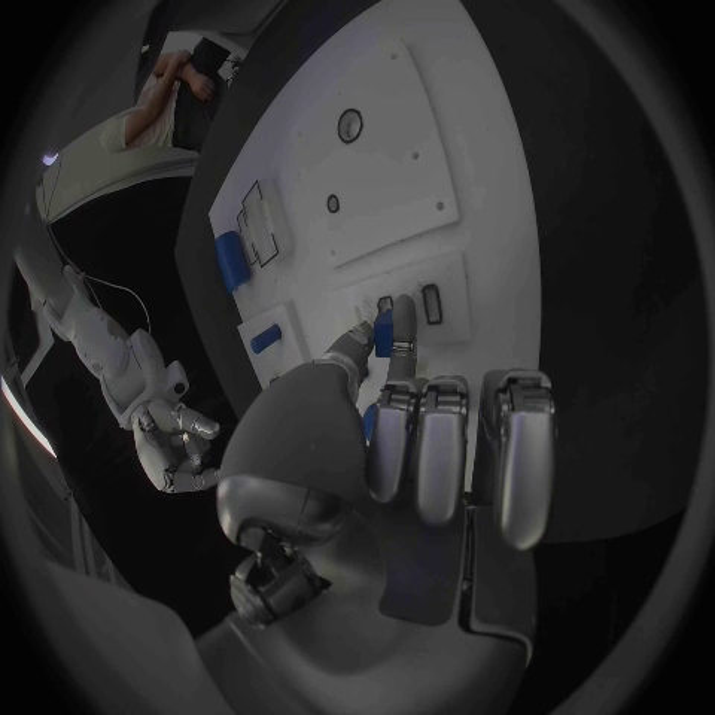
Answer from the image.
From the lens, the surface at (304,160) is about 5.4 in away.
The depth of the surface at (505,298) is 4.5 in.
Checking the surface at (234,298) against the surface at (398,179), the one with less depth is the surface at (398,179).
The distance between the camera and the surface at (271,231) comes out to 6.7 in.
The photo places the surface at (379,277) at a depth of 5.8 in.
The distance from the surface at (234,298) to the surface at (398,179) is 11.0 in.
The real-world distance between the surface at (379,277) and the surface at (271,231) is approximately 4.5 in.
